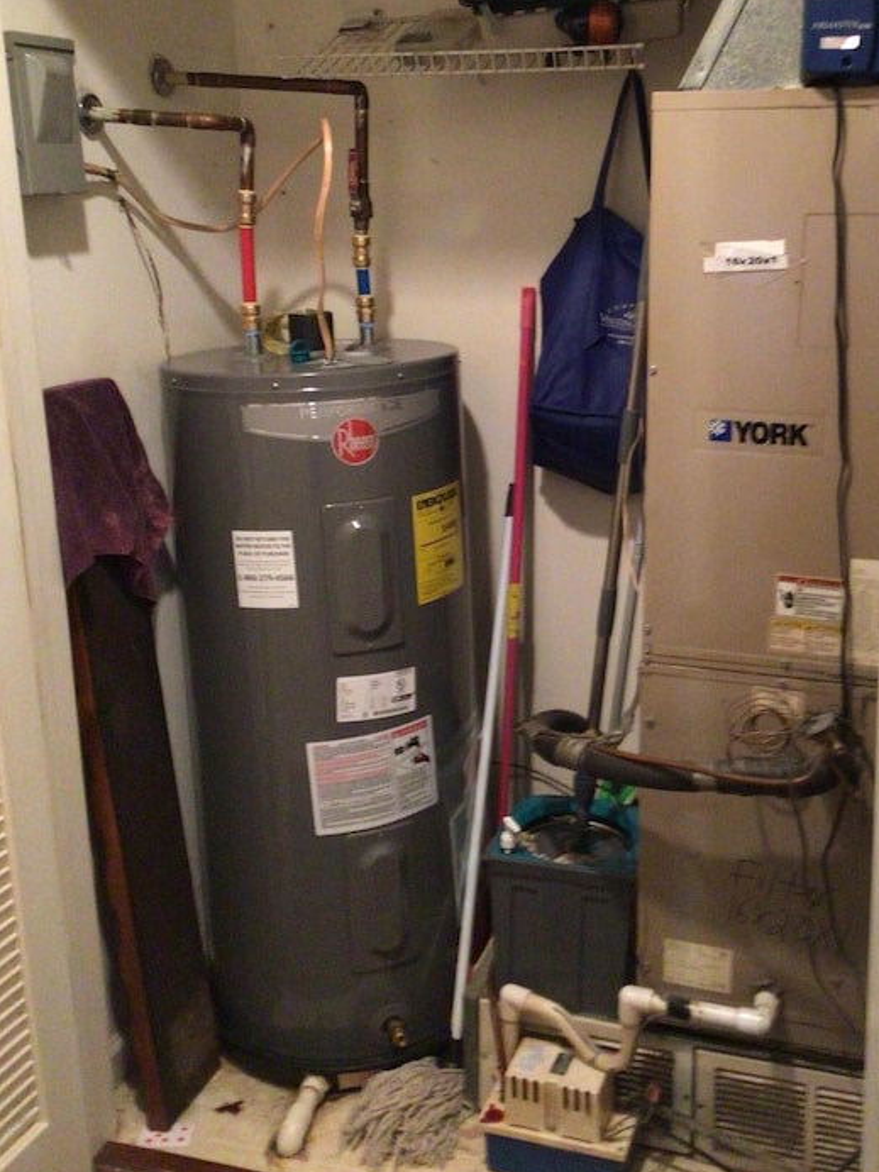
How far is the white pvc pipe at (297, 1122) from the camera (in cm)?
190.7
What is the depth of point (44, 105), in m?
1.690
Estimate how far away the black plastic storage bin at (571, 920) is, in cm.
185.9
